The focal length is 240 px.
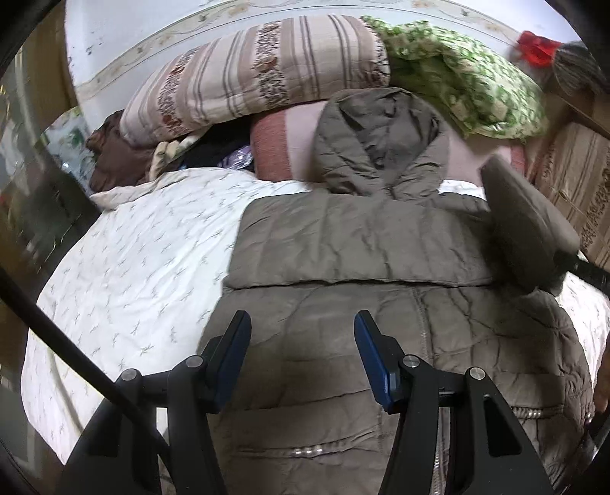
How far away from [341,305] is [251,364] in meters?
0.118

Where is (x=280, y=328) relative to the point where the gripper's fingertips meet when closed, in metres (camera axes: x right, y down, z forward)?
(-0.025, 0.046, 0.114)

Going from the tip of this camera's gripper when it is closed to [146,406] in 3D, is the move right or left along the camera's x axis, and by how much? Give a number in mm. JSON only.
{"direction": "left", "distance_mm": 53}

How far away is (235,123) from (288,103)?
0.584ft

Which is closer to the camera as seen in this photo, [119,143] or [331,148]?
[331,148]

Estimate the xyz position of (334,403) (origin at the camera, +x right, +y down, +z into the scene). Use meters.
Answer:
(0.027, 0.134, 0.178)

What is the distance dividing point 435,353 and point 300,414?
14.7cm

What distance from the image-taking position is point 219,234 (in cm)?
41.5

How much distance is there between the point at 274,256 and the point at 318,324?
0.098 metres

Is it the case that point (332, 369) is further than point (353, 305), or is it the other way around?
point (353, 305)

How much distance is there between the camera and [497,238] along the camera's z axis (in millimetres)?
269

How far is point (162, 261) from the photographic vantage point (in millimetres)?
376

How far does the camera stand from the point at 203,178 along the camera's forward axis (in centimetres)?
54.1

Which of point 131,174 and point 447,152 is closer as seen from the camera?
point 447,152

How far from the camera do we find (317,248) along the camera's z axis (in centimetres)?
28.6

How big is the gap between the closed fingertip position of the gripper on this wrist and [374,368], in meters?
0.059

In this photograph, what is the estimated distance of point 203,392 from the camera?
0.203 ft

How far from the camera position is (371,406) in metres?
0.171

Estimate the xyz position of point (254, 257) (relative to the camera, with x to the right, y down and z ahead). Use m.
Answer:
(-0.063, 0.004, 0.291)

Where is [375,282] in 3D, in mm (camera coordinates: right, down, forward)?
(89, 36, 281)

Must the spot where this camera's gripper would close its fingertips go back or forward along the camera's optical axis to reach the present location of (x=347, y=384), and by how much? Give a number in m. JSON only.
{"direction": "forward", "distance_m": 0.060}

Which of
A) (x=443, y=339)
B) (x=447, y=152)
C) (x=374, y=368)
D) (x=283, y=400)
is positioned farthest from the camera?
(x=447, y=152)

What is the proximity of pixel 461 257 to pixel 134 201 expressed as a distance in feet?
2.503

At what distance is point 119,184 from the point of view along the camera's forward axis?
1.689 ft

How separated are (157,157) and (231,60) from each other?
320mm

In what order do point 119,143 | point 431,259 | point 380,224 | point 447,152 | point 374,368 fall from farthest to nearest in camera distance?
1. point 119,143
2. point 447,152
3. point 380,224
4. point 431,259
5. point 374,368

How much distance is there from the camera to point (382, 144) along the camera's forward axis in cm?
43.3
